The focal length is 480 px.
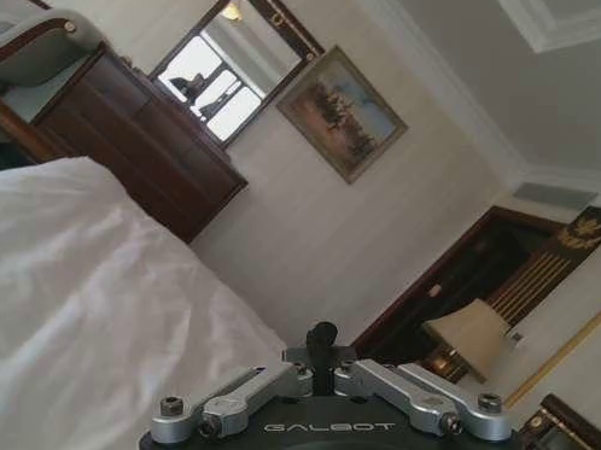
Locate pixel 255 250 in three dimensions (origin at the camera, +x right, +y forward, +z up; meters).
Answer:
(-0.342, 3.591, -0.194)

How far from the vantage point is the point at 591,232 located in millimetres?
2780

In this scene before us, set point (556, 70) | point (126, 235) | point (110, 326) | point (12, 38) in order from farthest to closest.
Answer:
1. point (556, 70)
2. point (12, 38)
3. point (126, 235)
4. point (110, 326)

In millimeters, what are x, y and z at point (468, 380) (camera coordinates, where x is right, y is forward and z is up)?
(954, 2676, -884)

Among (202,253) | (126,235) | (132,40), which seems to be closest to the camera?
(126,235)

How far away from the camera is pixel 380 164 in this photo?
363.6 centimetres

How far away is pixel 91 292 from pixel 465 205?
3459 mm

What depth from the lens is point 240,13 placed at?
3.236 metres

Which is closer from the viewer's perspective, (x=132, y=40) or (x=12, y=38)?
(x=12, y=38)

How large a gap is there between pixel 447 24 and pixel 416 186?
3.776ft

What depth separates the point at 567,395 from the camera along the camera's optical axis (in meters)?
2.156

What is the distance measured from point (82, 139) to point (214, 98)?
0.945 meters

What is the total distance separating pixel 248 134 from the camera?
3429mm

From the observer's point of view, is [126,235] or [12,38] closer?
[126,235]

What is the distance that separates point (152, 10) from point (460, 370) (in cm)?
295.6

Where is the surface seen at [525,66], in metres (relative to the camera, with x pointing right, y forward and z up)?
(1.318, 2.850, 0.924)

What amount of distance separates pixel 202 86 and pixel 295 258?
1414mm

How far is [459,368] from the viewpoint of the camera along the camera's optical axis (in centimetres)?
261.2

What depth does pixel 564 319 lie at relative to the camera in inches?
97.99

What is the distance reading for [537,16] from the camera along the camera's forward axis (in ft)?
8.456

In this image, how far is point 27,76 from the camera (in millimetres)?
2781

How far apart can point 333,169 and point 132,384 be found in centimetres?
303.0
